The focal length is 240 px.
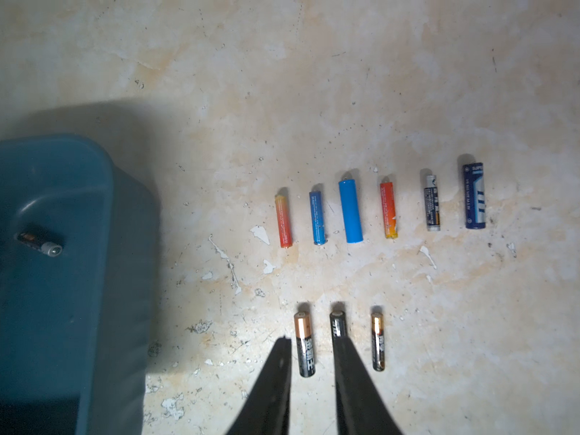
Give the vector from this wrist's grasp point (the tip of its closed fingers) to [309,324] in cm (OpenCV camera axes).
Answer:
(1.2, 3.6, 11.3)

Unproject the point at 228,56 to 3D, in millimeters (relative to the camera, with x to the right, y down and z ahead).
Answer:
(-55, -136, 221)

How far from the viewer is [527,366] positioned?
0.620 feet

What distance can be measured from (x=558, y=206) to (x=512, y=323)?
94 mm

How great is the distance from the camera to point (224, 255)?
229mm

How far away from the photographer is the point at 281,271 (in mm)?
221

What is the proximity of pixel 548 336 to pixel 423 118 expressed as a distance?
0.626ft

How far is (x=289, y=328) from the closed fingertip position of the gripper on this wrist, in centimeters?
13.3

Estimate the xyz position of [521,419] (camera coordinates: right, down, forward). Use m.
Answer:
(0.188, 0.153, 0.191)

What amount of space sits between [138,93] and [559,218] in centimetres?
37.7

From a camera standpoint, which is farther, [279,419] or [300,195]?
[300,195]

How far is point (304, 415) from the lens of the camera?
0.729 feet

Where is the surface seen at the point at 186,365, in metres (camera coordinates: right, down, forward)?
(-0.099, 0.132, 0.241)

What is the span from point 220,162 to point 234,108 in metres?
0.047

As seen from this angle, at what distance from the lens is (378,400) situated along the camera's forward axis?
0.207 ft

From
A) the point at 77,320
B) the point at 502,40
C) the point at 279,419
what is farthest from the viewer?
the point at 77,320

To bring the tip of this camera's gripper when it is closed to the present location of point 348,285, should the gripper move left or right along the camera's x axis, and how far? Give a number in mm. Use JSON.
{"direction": "right", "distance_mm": 46}

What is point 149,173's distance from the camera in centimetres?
23.9

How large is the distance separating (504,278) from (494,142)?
0.102m

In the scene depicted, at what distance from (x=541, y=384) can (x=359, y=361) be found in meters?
0.226

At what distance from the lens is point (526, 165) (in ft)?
0.602

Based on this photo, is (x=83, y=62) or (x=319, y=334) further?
(x=83, y=62)

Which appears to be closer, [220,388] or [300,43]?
[300,43]

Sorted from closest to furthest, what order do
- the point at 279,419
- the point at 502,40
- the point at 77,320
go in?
the point at 279,419
the point at 502,40
the point at 77,320

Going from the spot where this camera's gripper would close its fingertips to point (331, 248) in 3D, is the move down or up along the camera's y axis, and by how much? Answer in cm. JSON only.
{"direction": "up", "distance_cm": 2.4}

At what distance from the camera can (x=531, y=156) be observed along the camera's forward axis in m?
0.182

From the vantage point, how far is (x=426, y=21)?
192 mm
